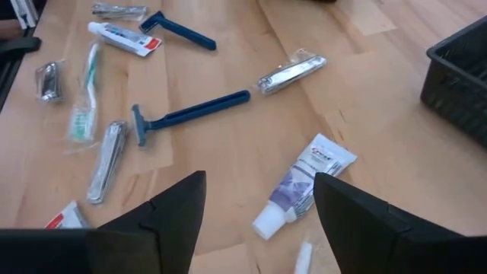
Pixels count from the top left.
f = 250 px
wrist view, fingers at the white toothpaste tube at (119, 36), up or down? up
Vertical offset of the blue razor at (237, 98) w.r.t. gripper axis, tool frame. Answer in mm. 7 millimetres up
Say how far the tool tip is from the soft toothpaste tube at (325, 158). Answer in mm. 102 millimetres
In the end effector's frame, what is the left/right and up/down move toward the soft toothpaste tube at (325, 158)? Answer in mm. 56 millimetres right; 28 millimetres down
